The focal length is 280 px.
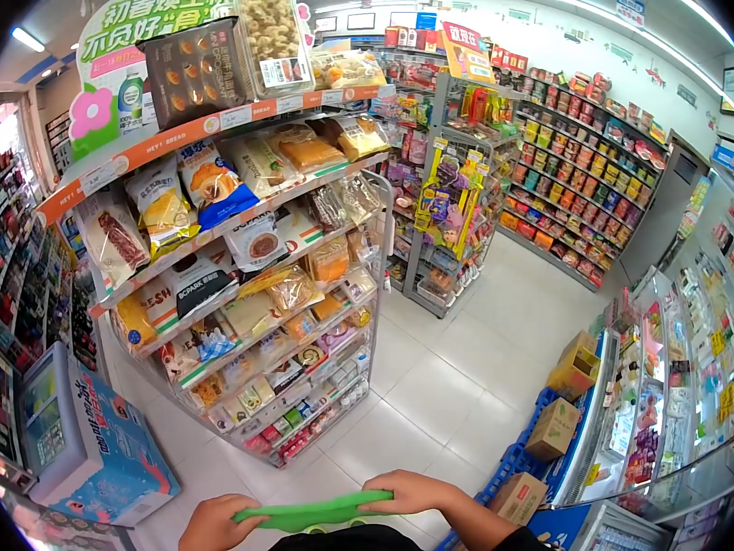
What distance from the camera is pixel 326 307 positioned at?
88.4cm

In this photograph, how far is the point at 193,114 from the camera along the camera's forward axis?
27.9 centimetres

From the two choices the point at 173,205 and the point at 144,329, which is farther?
the point at 144,329

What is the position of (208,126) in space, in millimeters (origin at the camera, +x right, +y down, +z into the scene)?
(-219, -207, 305)

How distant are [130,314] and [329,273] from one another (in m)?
0.502

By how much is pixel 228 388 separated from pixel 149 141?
654 mm

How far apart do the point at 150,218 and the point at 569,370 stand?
202.7 centimetres

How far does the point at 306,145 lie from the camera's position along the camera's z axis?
554 mm

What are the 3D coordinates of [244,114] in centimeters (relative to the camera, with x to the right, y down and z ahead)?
(-18.1, -23.6, 33.8)

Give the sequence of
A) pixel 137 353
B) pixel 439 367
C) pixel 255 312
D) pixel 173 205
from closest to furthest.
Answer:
pixel 173 205
pixel 137 353
pixel 255 312
pixel 439 367

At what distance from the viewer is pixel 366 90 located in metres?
0.487

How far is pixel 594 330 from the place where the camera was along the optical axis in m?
1.874

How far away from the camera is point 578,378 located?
51.89 inches

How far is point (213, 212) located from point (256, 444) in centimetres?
96.2

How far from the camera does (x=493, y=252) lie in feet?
7.963

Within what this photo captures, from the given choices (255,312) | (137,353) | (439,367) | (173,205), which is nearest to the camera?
(173,205)

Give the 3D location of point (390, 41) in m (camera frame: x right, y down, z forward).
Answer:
(0.256, -2.641, 2.361)

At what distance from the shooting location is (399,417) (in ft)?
4.853

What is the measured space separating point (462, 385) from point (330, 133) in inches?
71.70

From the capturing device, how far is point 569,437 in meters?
1.086

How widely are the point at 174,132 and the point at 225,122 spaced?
7.9 centimetres

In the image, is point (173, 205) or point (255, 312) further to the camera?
point (255, 312)
